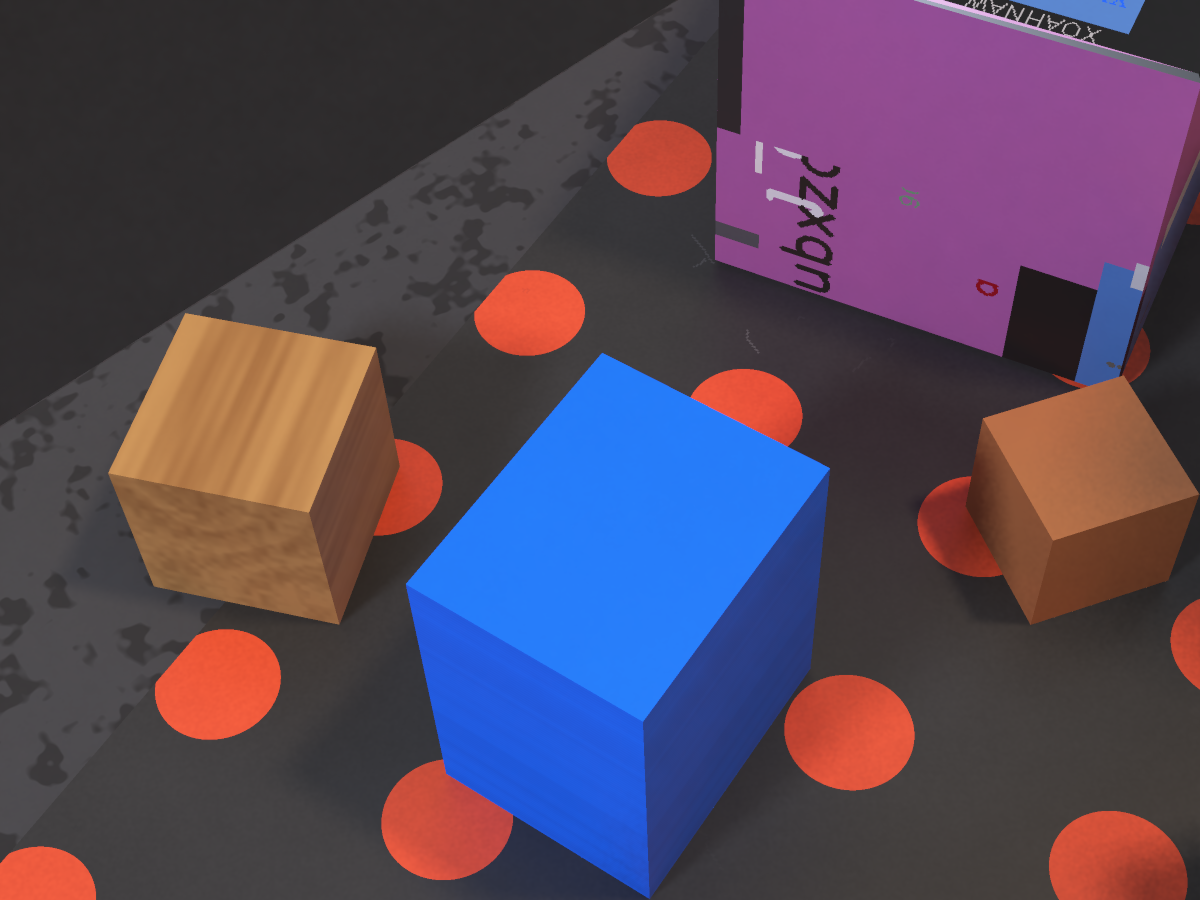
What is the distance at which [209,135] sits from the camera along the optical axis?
153.8cm

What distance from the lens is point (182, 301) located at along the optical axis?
1.440 meters

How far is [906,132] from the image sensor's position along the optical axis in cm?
30.8

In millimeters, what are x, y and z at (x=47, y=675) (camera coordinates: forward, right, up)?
(309, -85, -35)

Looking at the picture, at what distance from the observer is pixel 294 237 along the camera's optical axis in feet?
4.832

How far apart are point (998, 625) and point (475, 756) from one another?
0.084 metres

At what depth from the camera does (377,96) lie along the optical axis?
5.105 feet

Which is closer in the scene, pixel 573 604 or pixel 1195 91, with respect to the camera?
pixel 573 604

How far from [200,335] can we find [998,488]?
0.124 metres

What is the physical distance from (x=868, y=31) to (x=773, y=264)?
5.9 cm

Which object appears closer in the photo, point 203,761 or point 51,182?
point 203,761

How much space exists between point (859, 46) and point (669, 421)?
2.78 inches

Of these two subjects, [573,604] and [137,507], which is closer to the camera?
[573,604]

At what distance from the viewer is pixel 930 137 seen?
0.306 metres

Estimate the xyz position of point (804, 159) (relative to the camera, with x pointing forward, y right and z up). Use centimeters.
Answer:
(32.3, 3.3, 4.7)

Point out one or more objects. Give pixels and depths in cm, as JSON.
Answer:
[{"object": "block", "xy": [622, 618], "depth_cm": 25.0}]

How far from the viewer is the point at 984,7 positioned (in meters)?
0.285

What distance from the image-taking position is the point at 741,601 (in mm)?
255
